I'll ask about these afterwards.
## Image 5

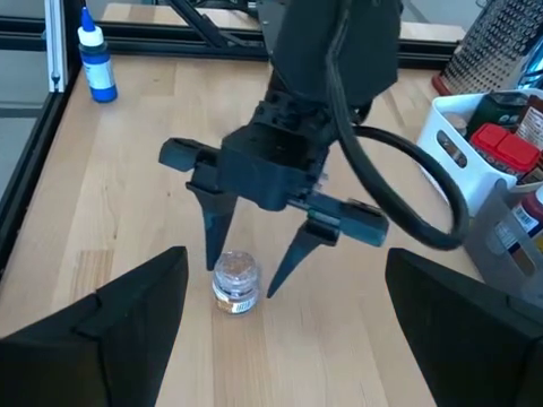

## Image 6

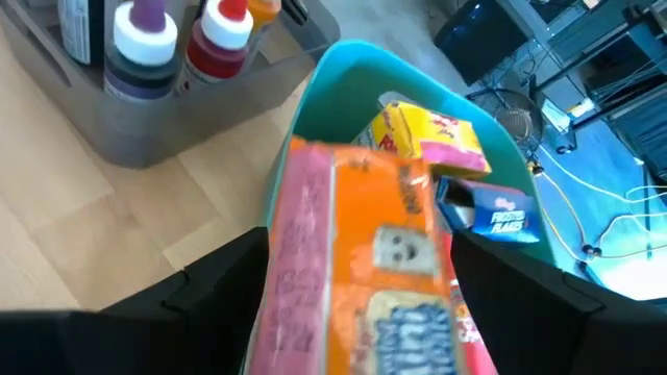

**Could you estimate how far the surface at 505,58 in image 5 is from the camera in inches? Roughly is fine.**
Roughly 21 inches from the viewpoint.

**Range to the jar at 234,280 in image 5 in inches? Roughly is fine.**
It's 12 inches away.

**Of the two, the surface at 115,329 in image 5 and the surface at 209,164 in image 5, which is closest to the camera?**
The nearer one is the surface at 115,329 in image 5.

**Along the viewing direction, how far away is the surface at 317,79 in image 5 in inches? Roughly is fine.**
7 inches, roughly.

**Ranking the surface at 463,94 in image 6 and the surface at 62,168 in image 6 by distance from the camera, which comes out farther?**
The surface at 463,94 in image 6 is farther.

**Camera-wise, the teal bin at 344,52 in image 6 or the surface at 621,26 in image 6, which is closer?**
Pretty sure it's the teal bin at 344,52 in image 6.

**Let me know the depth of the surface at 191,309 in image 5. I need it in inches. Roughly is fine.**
13 inches, roughly.

